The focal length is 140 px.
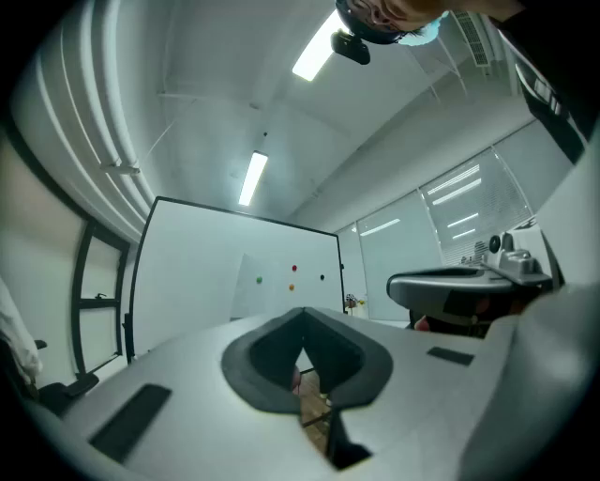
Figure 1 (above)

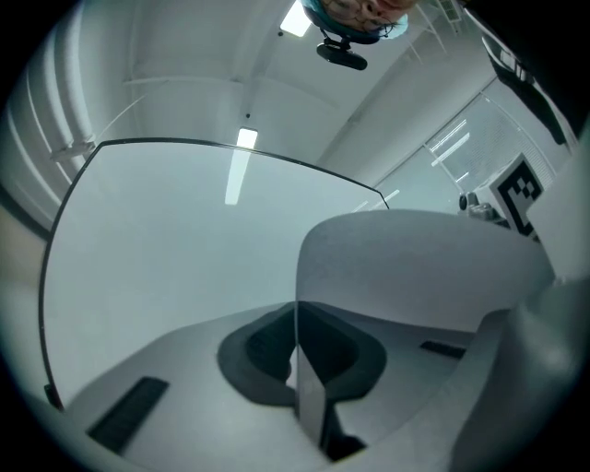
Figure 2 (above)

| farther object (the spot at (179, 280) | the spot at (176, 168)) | The spot at (176, 168) |
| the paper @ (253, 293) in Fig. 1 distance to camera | 0.66 m |
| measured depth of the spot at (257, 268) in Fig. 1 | 0.72 m |
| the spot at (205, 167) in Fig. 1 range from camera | 2.24 m |
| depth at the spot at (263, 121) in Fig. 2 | 1.71 m |
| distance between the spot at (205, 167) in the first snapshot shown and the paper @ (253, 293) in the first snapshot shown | 2.78 m |
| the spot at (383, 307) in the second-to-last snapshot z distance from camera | 1.74 m |
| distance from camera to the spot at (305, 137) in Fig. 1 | 2.05 m |
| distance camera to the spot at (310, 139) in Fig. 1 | 2.08 m |
